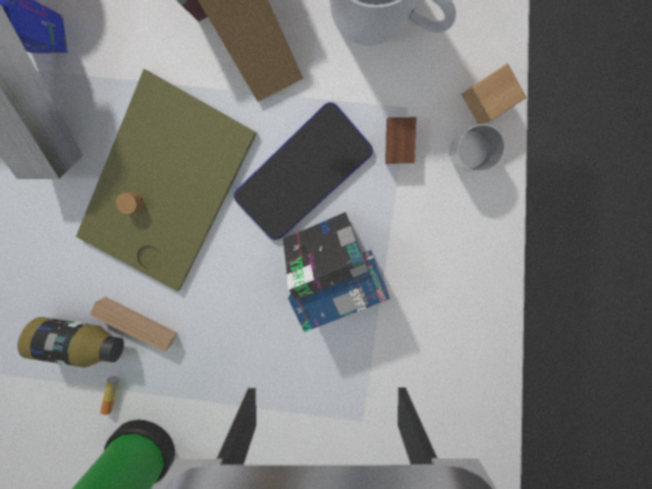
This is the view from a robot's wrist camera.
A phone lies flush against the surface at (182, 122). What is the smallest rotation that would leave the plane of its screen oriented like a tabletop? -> 0 deg.
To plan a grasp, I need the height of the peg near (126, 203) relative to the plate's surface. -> 0.016m.
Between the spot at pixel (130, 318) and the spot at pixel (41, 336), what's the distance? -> 0.097m.
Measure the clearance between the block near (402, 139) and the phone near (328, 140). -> 0.014m.
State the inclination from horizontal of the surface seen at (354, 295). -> 0 deg.
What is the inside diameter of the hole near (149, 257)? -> 0.030m.
